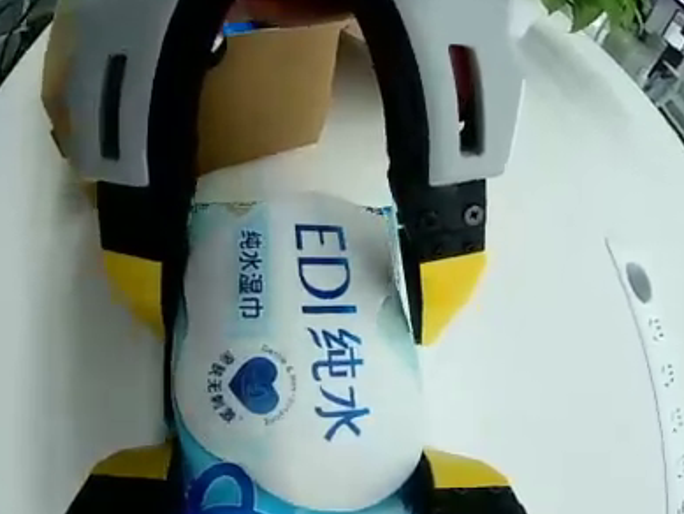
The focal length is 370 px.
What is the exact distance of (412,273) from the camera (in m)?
0.108

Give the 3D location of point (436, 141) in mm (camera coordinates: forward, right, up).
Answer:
(80, 22, 26)

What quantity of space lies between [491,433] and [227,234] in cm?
16.3

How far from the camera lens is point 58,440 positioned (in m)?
0.122

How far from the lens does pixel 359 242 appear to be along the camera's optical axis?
13.3 centimetres

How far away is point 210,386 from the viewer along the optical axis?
9.4cm

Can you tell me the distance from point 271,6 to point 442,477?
0.441ft

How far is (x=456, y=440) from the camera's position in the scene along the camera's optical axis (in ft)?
0.540

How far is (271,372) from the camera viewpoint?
0.326ft

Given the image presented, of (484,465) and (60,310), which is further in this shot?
(60,310)

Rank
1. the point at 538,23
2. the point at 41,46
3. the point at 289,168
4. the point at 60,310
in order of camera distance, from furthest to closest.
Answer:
the point at 538,23, the point at 41,46, the point at 289,168, the point at 60,310

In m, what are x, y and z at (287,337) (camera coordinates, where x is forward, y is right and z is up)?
(0.106, -0.016, -0.023)

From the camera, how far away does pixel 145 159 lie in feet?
0.261

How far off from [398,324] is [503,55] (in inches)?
3.36

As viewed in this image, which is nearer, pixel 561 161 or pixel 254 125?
pixel 254 125

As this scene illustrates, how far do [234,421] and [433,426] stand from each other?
113mm

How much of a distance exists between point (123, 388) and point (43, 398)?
48 mm

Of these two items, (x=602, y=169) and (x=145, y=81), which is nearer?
(x=145, y=81)

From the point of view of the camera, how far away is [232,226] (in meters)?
0.124

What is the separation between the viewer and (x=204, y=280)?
0.110m

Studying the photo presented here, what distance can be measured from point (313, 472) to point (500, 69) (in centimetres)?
11.0

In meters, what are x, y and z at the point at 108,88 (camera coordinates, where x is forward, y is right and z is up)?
(0.070, -0.055, 0.042)

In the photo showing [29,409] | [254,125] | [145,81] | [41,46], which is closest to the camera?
[145,81]
